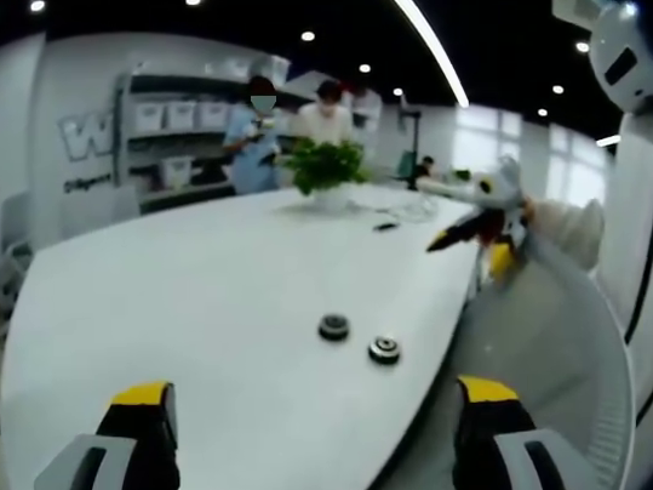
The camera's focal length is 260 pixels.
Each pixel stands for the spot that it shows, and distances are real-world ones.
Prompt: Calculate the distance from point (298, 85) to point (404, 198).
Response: approx. 2774 mm

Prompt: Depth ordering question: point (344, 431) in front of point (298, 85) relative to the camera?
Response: yes

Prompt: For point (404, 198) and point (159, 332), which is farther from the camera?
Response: point (404, 198)

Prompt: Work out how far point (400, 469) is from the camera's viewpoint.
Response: approx. 166 mm

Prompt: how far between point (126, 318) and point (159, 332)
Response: approx. 85 mm

